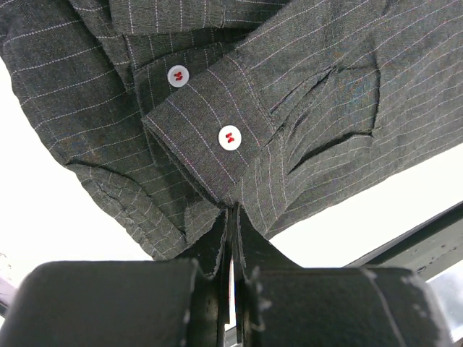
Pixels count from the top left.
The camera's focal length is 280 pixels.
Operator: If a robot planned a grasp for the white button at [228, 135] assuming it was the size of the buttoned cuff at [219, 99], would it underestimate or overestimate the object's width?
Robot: Overestimate.
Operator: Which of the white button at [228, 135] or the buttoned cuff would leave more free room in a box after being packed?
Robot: The white button.
